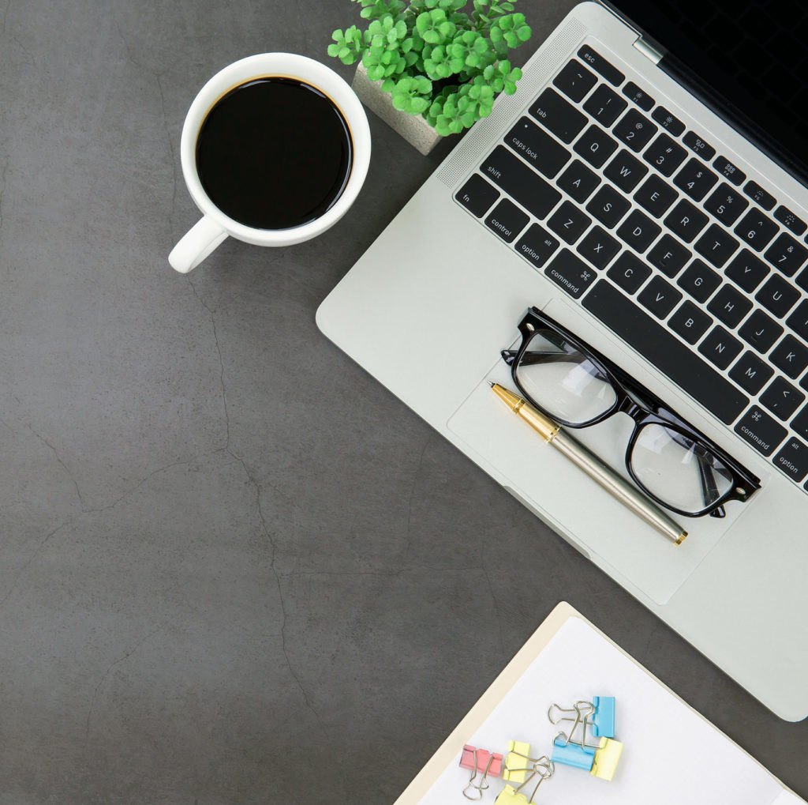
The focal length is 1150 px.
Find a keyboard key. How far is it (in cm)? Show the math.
Pixel: (666, 352)
Opposite edges: (590, 291), (738, 413)
Apparent size = √((738 - 590)² + (413 - 291)²) = 192 px
True size ≈ 9.2 cm
Depth = focal length × true size / apparent size = 1150 × 9.2 / 192 = 55.1 cm
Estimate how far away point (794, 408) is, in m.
0.547
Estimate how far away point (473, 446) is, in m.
0.548
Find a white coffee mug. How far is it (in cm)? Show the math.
Pixel: (188, 154)
Opposite edges: (181, 272), (328, 68)
Apparent size = √((328 - 181)² + (272 - 68)²) = 251 px
True size ≈ 10.8 cm
Depth = focal length × true size / apparent size = 1150 × 10.8 / 251 = 49.5 cm
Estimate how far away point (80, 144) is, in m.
0.568
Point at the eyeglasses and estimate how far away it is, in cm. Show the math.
Pixel: (613, 393)
Opposite edges: (518, 329), (746, 499)
Apparent size = √((746 - 518)² + (499 - 329)²) = 284 px
True size ≈ 13.6 cm
Depth = focal length × true size / apparent size = 1150 × 13.6 / 284 = 55.1 cm
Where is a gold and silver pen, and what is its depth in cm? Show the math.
Pixel: (593, 465)
Opposite edges: (491, 384), (682, 539)
Apparent size = √((682 - 491)² + (539 - 384)²) = 246 px
True size ≈ 11.7 cm
Depth = focal length × true size / apparent size = 1150 × 11.7 / 246 = 54.7 cm
